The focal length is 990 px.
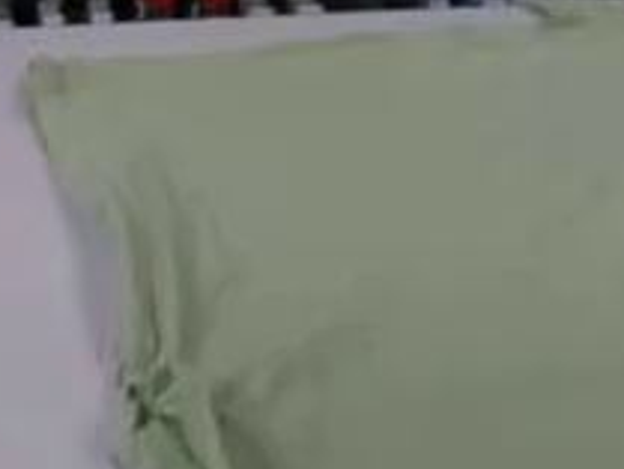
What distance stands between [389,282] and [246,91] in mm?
190

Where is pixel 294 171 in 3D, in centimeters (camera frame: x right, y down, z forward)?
(-1.0, -3.0, 49.8)

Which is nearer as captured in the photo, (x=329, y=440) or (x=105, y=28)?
(x=329, y=440)

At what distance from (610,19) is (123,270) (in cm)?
39.7

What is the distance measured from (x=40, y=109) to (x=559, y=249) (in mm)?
283

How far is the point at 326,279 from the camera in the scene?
1.381 ft

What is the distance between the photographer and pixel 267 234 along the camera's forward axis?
44.8 centimetres

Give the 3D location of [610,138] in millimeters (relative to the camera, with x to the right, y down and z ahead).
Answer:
(151, -47, 538)

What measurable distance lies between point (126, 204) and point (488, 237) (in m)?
0.165

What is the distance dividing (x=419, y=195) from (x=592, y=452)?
17.0 cm

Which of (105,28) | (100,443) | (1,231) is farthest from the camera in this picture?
(105,28)

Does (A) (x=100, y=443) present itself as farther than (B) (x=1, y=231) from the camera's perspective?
No

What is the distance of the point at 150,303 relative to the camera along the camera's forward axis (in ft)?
1.307

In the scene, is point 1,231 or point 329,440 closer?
point 329,440

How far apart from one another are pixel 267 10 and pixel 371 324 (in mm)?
1104

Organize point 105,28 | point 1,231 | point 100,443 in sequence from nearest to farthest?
point 100,443 → point 1,231 → point 105,28

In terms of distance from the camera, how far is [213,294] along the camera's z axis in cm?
40.9

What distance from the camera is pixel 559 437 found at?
1.158ft

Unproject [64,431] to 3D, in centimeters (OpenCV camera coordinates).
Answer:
(-8.9, 7.0, 34.0)

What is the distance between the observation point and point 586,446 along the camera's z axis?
35.1 centimetres

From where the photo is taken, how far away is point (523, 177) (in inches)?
19.66

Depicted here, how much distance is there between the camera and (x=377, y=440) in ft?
1.139

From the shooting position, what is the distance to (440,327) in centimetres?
39.7
